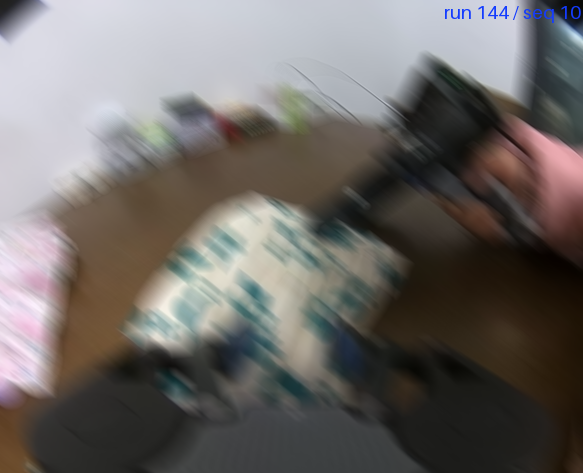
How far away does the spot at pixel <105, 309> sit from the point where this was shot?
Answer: Close to 19.9 cm.
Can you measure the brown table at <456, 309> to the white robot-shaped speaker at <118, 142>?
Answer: 56.5 cm
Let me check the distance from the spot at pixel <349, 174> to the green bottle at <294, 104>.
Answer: About 30.8 cm.
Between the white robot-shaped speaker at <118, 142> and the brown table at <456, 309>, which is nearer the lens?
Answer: The brown table is in front.
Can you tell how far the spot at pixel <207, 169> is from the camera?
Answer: It's about 40.1 cm away.
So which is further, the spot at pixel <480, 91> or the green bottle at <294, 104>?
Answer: That's the green bottle at <294, 104>.
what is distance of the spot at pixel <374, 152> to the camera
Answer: Around 43.9 cm.
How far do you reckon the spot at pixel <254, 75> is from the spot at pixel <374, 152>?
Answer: About 39.5 cm apart.
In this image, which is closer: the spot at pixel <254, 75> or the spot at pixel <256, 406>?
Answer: Looks like the spot at pixel <256, 406>.
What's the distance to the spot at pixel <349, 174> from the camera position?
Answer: The camera is 36.8 cm from the spot at pixel <349, 174>.
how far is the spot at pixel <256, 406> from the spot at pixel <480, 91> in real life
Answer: 22.9 cm
